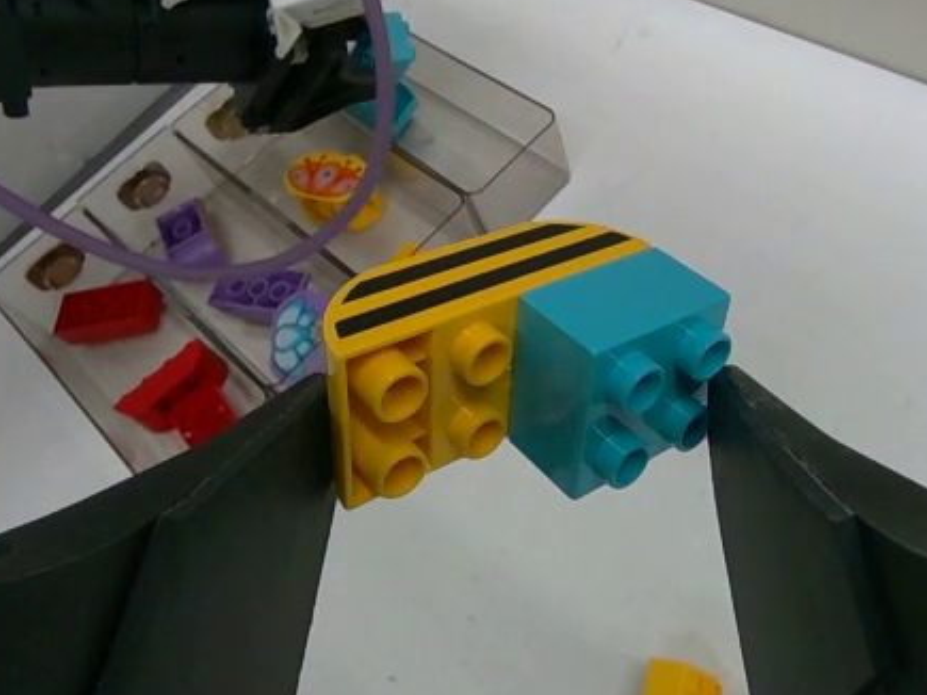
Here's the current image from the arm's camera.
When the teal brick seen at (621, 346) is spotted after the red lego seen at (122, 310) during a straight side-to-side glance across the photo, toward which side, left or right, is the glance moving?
right

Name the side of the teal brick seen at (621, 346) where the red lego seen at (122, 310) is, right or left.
left

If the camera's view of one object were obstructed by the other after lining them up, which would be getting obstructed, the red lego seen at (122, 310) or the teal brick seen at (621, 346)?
the red lego

